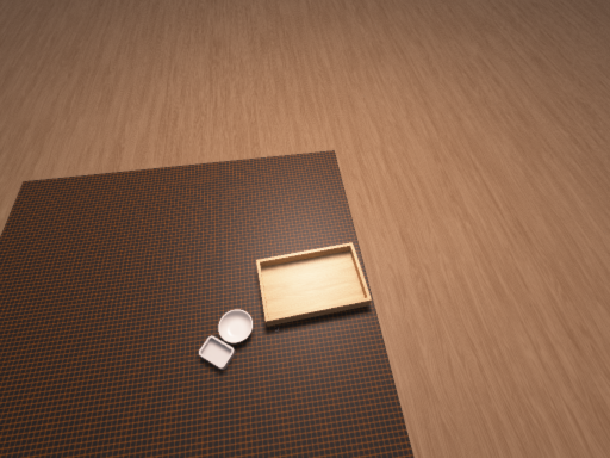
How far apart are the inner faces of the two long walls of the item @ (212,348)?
4.9cm
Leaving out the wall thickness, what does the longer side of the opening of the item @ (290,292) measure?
28.7cm
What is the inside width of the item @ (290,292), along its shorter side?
17.9cm
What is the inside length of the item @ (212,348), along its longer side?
7.4cm
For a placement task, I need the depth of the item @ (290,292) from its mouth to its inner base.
3.3cm
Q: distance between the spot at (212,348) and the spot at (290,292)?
26.4cm
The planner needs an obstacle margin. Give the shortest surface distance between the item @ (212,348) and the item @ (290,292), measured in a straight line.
10.8cm
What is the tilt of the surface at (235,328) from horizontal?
1 deg
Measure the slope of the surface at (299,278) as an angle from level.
0 deg
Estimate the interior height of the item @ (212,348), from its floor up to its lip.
1.6cm
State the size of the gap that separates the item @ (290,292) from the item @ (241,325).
3.6cm
